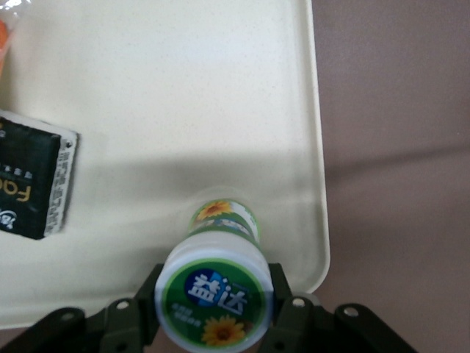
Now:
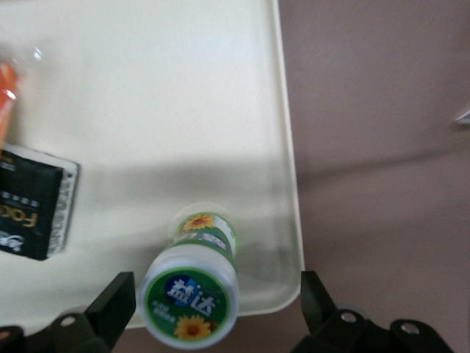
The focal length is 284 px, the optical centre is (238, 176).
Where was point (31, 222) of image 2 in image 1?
[26, 196]
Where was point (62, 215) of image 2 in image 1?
[60, 190]
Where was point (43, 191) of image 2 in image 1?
[38, 161]
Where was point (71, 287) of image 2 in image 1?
[71, 271]
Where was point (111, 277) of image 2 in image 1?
[114, 261]
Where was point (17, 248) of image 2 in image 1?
[11, 226]
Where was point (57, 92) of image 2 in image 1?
[54, 50]
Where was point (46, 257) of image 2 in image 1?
[43, 237]
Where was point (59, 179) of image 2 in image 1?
[57, 149]
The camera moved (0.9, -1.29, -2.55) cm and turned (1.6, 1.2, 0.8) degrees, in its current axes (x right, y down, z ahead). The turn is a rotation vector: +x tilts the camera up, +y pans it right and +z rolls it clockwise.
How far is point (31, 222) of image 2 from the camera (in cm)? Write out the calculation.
Same point in image 1: (26, 196)
Lens distortion: small
With the camera's turn undone = (26, 196) rotated by (-1.6, -1.2, -0.8) degrees = (16, 207)
Parallax in x = 16 - 31 = -15 px
Pixels from centre = 16 - 238 = -222 px
Depth = (focal length · move right - pixels from centre · move ahead) / parallax = (284 · 0.9 - (-222) · (-2.55)) / (-15) = (255.6 - 566.1) / (-15) = -310.5 / (-15) = 20.7 cm
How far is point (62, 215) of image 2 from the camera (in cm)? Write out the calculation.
Same point in image 1: (60, 190)
Lens distortion: small
With the camera's turn undone = (60, 190) rotated by (-1.6, -1.2, -0.8) degrees = (52, 201)
Parallax in y = 201 - 215 = -14 px
Pixels from centre = 201 - 176 = 25 px
Depth = (focal length · move down - pixels from centre · move ahead) / parallax = (284 · (-1.29) - 25 · (-2.55)) / (-14) = (-366.36 - (-63.75)) / (-14) = -302.61 / (-14) = 21.6 cm
